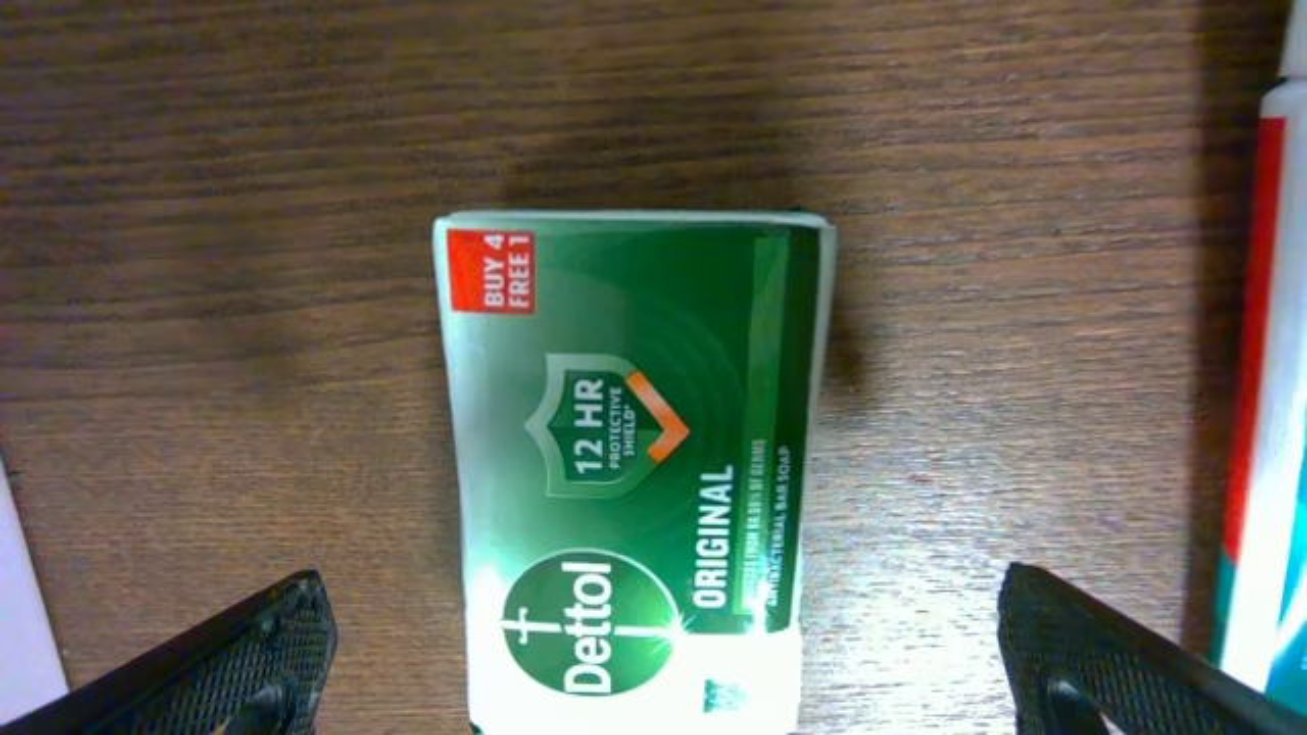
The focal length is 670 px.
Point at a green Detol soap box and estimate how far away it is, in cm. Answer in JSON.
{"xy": [627, 468], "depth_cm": 9.5}
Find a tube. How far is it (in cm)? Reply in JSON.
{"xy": [1265, 368], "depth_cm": 10.5}
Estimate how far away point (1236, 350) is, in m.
0.117
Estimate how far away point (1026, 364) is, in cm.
12.0
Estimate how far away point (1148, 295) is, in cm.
11.6
